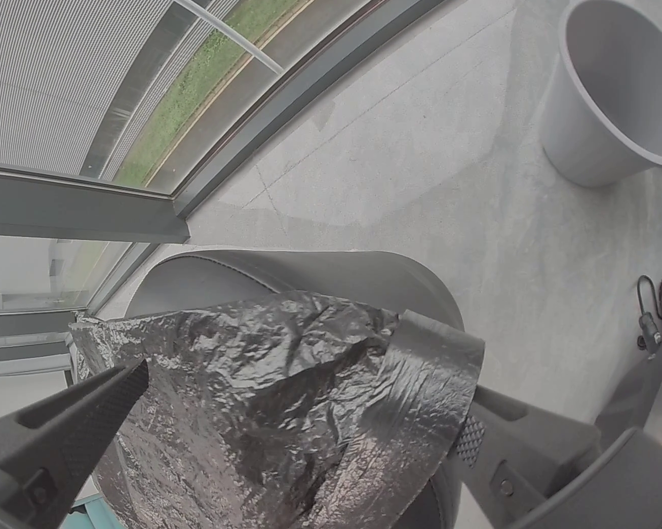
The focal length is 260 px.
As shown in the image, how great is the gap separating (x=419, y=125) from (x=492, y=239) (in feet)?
0.87

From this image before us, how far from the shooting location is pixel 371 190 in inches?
21.76

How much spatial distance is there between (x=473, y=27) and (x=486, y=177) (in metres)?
0.35

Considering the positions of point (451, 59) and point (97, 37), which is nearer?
point (97, 37)

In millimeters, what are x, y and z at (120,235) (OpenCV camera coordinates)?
(-594, -70, 591)

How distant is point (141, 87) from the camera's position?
1.279 ft

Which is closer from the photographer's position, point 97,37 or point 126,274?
point 97,37

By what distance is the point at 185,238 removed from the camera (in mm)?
807

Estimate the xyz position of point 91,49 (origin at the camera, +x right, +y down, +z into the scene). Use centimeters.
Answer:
(-42.0, -39.6, 25.1)

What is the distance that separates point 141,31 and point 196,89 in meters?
0.20

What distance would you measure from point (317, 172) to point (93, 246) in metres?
0.97

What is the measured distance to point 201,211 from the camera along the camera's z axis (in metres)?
0.78

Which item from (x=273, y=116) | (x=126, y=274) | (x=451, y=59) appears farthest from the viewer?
(x=126, y=274)

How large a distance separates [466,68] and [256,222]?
0.62m

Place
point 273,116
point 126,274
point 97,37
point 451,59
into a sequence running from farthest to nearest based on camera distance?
point 126,274 > point 273,116 > point 451,59 > point 97,37

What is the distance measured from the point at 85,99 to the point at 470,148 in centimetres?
80.3

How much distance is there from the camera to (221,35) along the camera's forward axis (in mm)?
385

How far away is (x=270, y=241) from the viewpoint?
668 millimetres

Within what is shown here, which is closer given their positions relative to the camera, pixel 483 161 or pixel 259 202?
pixel 483 161

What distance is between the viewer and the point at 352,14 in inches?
18.48

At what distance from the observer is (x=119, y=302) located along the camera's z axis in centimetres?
111.8

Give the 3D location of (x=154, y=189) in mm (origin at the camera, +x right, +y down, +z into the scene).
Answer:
(-573, -243, 711)

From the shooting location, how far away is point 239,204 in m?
0.71
